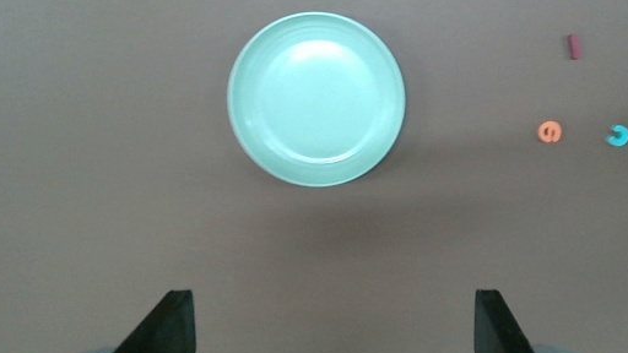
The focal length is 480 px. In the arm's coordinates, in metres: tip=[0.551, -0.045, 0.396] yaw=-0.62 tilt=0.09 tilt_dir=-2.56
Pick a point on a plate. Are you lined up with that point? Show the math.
Plate: pixel (317, 91)
Going straight down, the gripper lands at: (368, 115)
Gap right in the picture ≈ -0.059 m
Gap up in the picture ≈ 0.029 m
Picture right, in the arm's axes = (cos(yaw), sin(yaw)) = (cos(-0.62), sin(-0.62)) = (0.814, -0.581)
Picture up, in the arm's axes = (-sin(yaw), cos(yaw)) = (0.581, 0.814)
Move = gap right * picture right + gap up * picture up = -0.059 * (0.814, -0.581) + 0.029 * (0.581, 0.814) = (-0.031, 0.058) m
Goal = tip + move = (0.551, -0.045) + (-0.031, 0.058) = (0.520, 0.013) m
Distance to move = sqrt((-0.031)^2 + 0.058^2) = 0.066 m
Lined up (within 0.02 m)? 0.066 >= 0.02, so no
